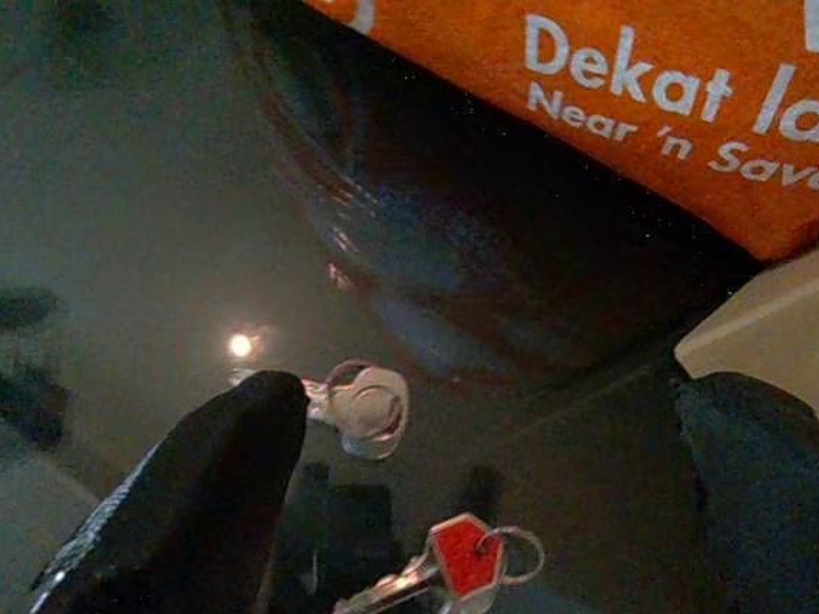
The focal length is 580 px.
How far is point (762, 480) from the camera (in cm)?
7.8
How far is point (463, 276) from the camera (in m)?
0.198
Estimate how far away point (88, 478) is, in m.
0.161
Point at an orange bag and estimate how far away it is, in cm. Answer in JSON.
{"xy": [758, 110], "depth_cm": 14.0}
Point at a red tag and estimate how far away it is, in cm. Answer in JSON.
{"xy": [471, 568], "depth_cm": 15.7}
